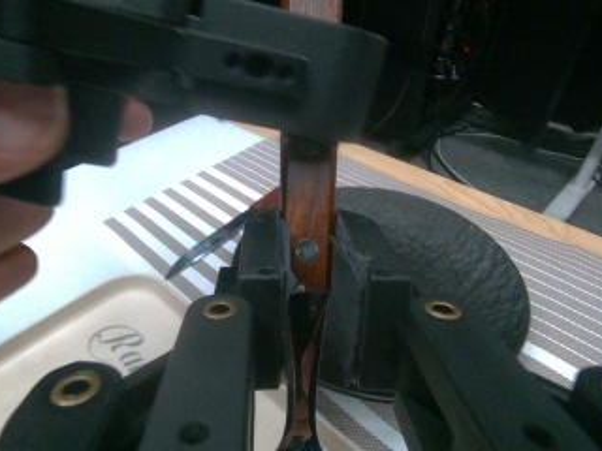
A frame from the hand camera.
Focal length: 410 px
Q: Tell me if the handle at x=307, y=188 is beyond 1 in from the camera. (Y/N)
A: Y.
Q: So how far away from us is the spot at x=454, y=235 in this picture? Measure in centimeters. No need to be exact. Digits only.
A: 34
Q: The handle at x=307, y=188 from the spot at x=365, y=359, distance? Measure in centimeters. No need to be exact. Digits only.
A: 4
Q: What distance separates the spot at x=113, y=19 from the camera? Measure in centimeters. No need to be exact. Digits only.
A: 6
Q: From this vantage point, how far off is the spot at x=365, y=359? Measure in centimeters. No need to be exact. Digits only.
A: 8
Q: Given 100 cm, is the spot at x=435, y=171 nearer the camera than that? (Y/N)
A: N.
